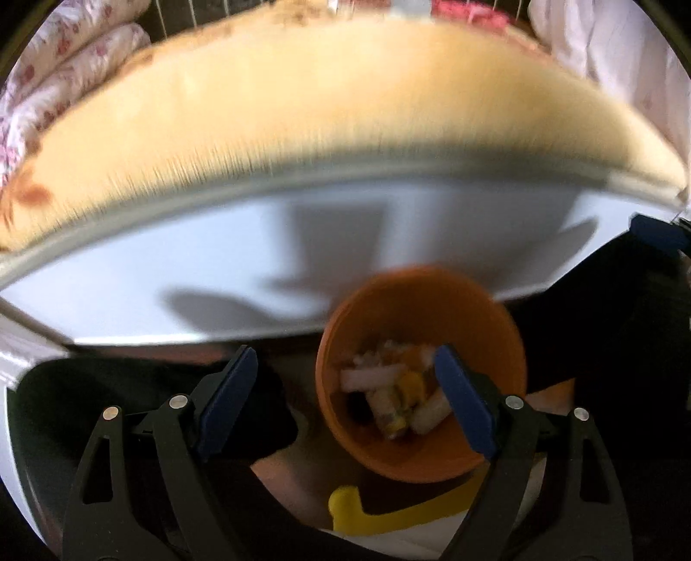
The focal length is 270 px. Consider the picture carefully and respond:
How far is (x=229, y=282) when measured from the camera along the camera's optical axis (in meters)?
0.279

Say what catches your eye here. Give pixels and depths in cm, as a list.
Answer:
- tan plush blanket (302,129): 9.7 cm
- white side panel (215,268): 25.2 cm
- orange bin (432,311): 37.6 cm

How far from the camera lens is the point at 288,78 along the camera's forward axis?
88 millimetres

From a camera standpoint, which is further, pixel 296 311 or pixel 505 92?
pixel 296 311

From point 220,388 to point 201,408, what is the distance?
0.012 metres

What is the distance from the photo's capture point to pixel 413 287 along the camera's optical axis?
32.1 centimetres

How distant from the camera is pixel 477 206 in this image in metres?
0.224

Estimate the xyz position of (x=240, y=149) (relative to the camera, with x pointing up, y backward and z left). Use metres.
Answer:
(0.057, -0.098, 0.046)

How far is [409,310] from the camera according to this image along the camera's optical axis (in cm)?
38.6

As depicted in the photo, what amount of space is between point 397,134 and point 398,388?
37.8 cm

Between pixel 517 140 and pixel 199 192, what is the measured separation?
0.174 metres

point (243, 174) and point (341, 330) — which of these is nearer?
point (243, 174)

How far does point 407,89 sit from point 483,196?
0.499 ft

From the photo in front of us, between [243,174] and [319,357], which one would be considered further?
[319,357]

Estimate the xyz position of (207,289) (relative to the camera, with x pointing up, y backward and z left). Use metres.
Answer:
(-0.010, -0.285, 0.166)

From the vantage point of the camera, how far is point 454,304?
336 millimetres

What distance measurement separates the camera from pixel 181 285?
0.880 ft

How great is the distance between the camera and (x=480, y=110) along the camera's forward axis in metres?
0.099
